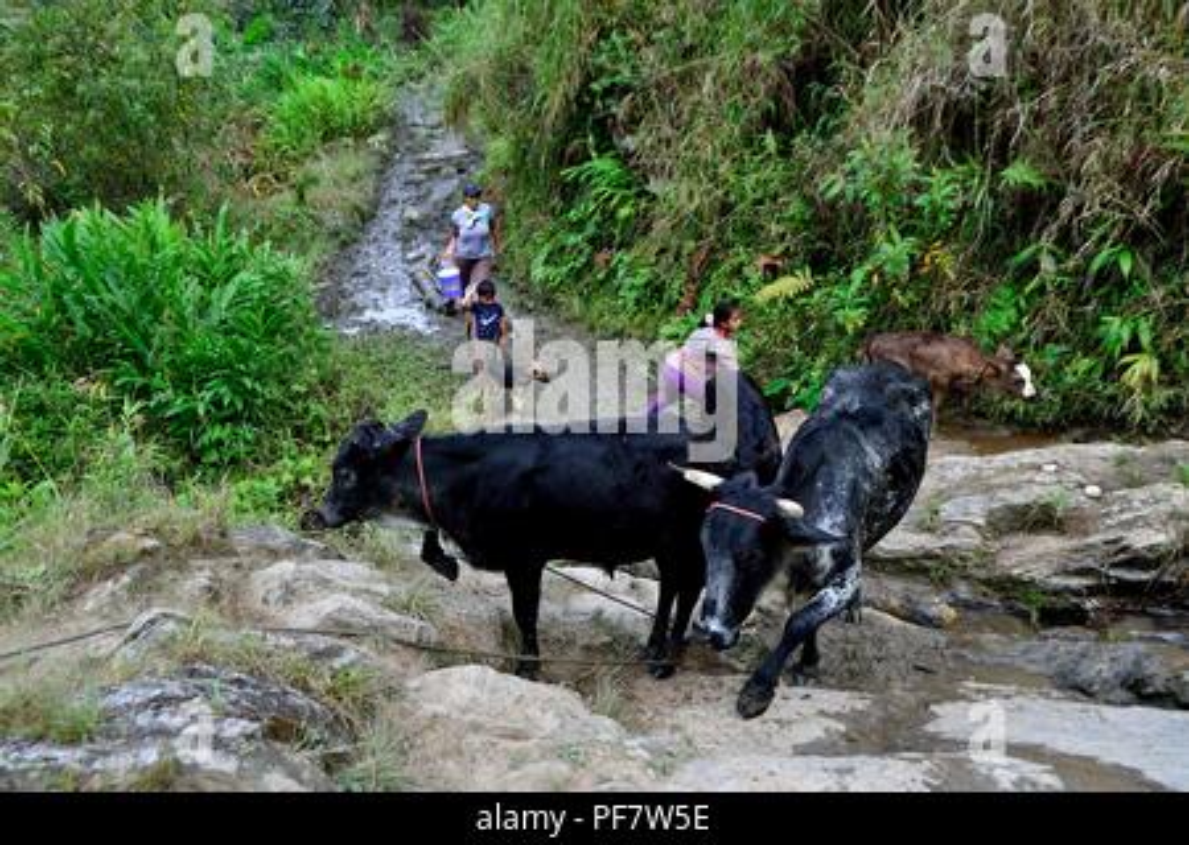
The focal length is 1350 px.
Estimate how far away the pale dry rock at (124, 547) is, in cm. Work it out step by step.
Opposite edges: (84, 558), (163, 542)
Real size ≈ 39.4 cm
Apparent size = √((163 - 84)² + (558 - 542)²) = 81 px
Distance from the camera = focal length · real size / apparent size = 1350 · 39.4 / 81 = 656.7 cm
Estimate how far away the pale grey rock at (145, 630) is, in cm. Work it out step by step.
Opposite edges: (109, 654), (192, 619)
Real size ≈ 35.1 cm
Apparent size = √((192 - 109)² + (654 - 619)²) = 90 px
Distance from the camera = focal length · real size / apparent size = 1350 · 35.1 / 90 = 526.5 cm
